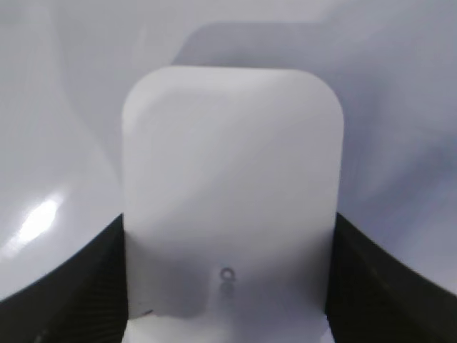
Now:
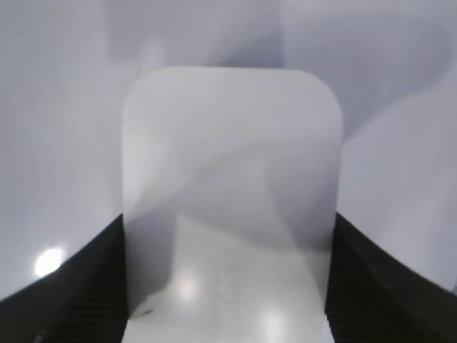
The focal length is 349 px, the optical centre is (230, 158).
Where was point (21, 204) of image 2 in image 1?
[448, 235]
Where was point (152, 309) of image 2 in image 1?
moved
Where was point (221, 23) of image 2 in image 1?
out of view
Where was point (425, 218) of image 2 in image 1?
out of view
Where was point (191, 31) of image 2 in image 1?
out of view
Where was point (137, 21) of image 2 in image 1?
out of view
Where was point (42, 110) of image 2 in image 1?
out of view
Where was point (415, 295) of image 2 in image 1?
on the gripper
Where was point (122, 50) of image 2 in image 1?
out of view
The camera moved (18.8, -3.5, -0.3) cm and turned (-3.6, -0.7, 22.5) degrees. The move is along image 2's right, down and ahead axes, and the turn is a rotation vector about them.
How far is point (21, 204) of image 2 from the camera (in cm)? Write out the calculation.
Same point in image 1: (448, 235)
Lens distortion: small
With the camera's turn undone = (448, 235) rotated by (3.6, 0.7, -22.5) degrees = (462, 123)
Disparity in x = 462 - 21 = 441 px
Pixels from centre = 462 - 230 = 232 px
Depth = (focal length · move right - pixels from centre · move ahead) / disparity = (349 · 18.8 - 232 · (-0.3)) / 441 = (6561.2 - (-69.6)) / 441 = 6630.8 / 441 = 15.0 cm
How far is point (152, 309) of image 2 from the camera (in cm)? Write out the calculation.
Same point in image 1: it moved, so can't triangulate
Estimated depth ≈ 10.6 cm
